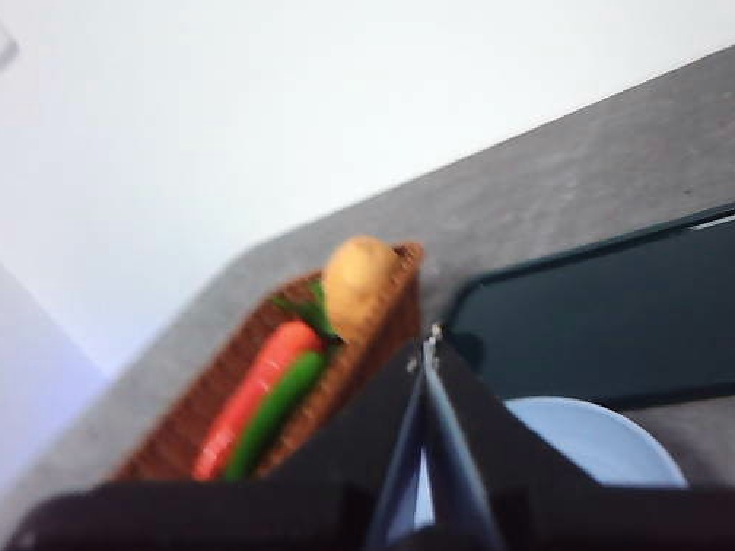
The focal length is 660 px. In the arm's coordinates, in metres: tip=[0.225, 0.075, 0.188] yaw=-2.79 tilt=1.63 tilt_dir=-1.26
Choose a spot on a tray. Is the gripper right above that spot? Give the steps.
Tray: pixel (648, 312)
Going straight down, the gripper lands: below the picture
Offset right in the picture ≈ 0.070 m
Offset up in the picture ≈ 0.246 m
Picture right, in the arm's axes = (cos(yaw), sin(yaw)) = (cos(-2.79), sin(-2.79)) = (-0.939, -0.344)
Picture up, in the arm's axes = (-sin(yaw), cos(yaw)) = (0.344, -0.939)
Move = offset right · picture right + offset up · picture up = 0.070 · (-0.939, -0.344) + 0.246 · (0.344, -0.939) = (0.019, -0.255) m
Target = tip + move = (0.225, 0.075) + (0.019, -0.255) = (0.244, -0.180) m
Length of the move = √(0.019² + (-0.255)²) = 0.256 m
Lined up (within 0.02 m)? 0.256 ≥ 0.02, so no
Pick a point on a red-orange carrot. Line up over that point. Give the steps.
Red-orange carrot: pixel (253, 392)
Going straight down, the gripper lands: below the picture
Offset right in the picture ≈ -0.215 m
Offset up in the picture ≈ 0.344 m
Picture right, in the arm's axes = (cos(yaw), sin(yaw)) = (cos(-2.79), sin(-2.79)) = (-0.939, -0.344)
Picture up, in the arm's axes = (-sin(yaw), cos(yaw)) = (0.344, -0.939)
Move = offset right · picture right + offset up · picture up = -0.215 · (-0.939, -0.344) + 0.344 · (0.344, -0.939) = (0.320, -0.249) m
Target = tip + move = (0.225, 0.075) + (0.320, -0.249) = (0.545, -0.174) m
Length of the move = √(0.320² + (-0.249)²) = 0.405 m
Lined up before moving (within 0.02 m)? 0.405 ≥ 0.02, so no
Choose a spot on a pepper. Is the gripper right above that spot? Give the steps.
Pepper: pixel (276, 411)
Going straight down, the gripper lands: below the picture
Offset right in the picture ≈ -0.188 m
Offset up in the picture ≈ 0.306 m
Picture right, in the arm's axes = (cos(yaw), sin(yaw)) = (cos(-2.79), sin(-2.79)) = (-0.939, -0.344)
Picture up, in the arm's axes = (-sin(yaw), cos(yaw)) = (0.344, -0.939)
Move = offset right · picture right + offset up · picture up = -0.188 · (-0.939, -0.344) + 0.306 · (0.344, -0.939) = (0.282, -0.223) m
Target = tip + move = (0.225, 0.075) + (0.282, -0.223) = (0.507, -0.148) m
Length of the move = √(0.282² + (-0.223)²) = 0.360 m
Lined up (within 0.02 m)? 0.360 ≥ 0.02, so no
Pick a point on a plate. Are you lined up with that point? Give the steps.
Plate: pixel (603, 443)
Going straight down, the gripper lands: below the picture
Offset right in the picture ≈ 0.015 m
Offset up in the picture ≈ 0.160 m
Picture right, in the arm's axes = (cos(yaw), sin(yaw)) = (cos(-2.79), sin(-2.79)) = (-0.939, -0.344)
Picture up, in the arm's axes = (-sin(yaw), cos(yaw)) = (0.344, -0.939)
Move = offset right · picture right + offset up · picture up = 0.015 · (-0.939, -0.344) + 0.160 · (0.344, -0.939) = (0.041, -0.155) m
Target = tip + move = (0.225, 0.075) + (0.041, -0.155) = (0.266, -0.080) m
Length of the move = √(0.041² + (-0.155)²) = 0.160 m
Lined up (within 0.02 m)? 0.160 ≥ 0.02, so no
